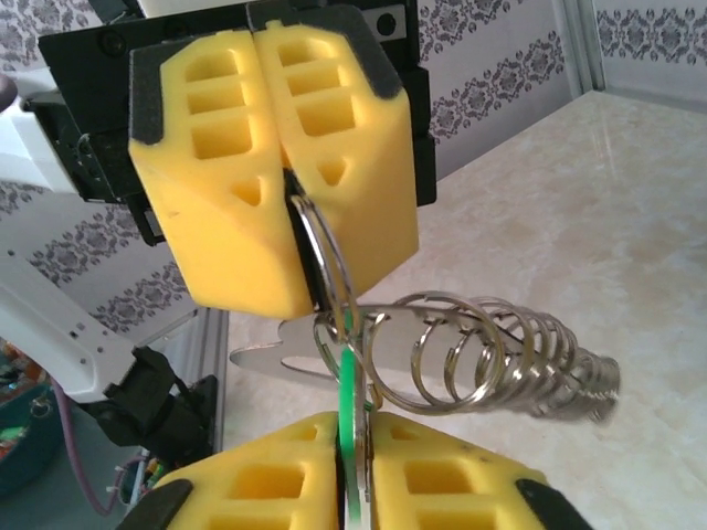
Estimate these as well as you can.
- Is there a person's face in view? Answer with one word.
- No
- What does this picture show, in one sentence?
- Robot grippers with yellow fingers hold a shiny metal item with a coiled spring above a pale, mottled surface.
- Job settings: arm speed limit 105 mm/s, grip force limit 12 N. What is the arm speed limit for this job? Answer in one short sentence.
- The arm speed limit is 105 mm/s.
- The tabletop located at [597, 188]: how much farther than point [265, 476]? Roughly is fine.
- about 45 centimeters
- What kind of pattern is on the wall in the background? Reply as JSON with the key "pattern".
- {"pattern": "ornate floral bands"}
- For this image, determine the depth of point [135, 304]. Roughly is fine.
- about 77 centimeters
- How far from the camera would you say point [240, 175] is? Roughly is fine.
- about 7 centimeters
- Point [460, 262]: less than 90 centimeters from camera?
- yes
